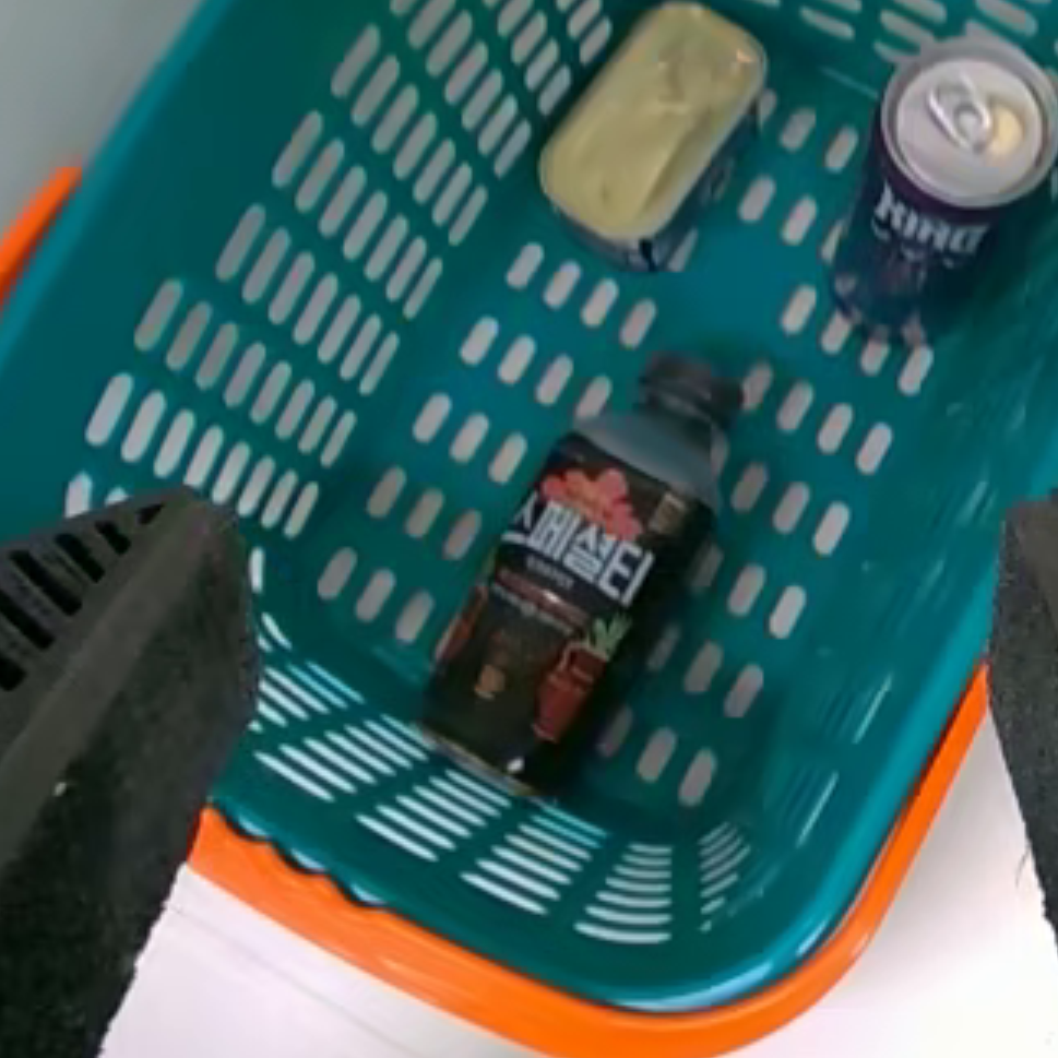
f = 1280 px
Question: Working right-to-left across the frame, which of the black cap near <686, 381> and the purple can near <967, 116> gets handled last, the black cap near <686, 381> or the purple can near <967, 116>?
Answer: The black cap.

Question: To slide the black cap near <686, 381> away from the purple can near <967, 116>, which way do I push it, left or right, from the camera's view?
Answer: Left.

